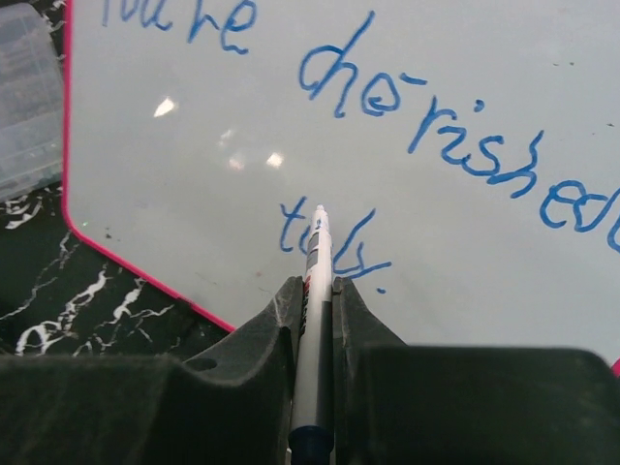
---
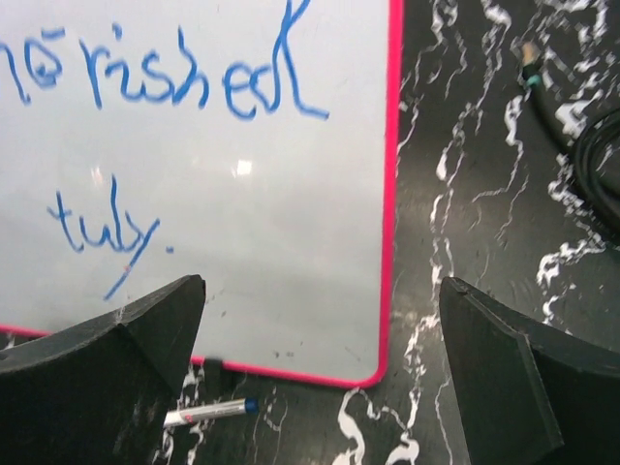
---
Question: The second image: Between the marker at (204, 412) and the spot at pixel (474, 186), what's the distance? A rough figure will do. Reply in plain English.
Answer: Estimated: 0.30 m.

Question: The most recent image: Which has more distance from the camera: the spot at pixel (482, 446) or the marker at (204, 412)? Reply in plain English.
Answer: The marker at (204, 412) is further away.

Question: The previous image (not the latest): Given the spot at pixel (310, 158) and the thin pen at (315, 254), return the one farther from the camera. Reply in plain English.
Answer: I think the spot at pixel (310, 158).

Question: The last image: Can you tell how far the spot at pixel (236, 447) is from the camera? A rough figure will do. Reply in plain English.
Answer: Somewhere near 0.33 m.

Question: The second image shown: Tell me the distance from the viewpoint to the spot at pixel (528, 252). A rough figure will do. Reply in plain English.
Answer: 0.34 m or so.

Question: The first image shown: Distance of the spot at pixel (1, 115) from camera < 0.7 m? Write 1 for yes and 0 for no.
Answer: 1

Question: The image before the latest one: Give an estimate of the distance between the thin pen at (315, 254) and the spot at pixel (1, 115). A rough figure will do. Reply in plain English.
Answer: Around 0.40 m.

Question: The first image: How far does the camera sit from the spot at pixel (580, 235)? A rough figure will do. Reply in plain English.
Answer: 0.20 m from the camera.

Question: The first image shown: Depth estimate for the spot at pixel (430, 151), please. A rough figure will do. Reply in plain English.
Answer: That's 0.22 m.

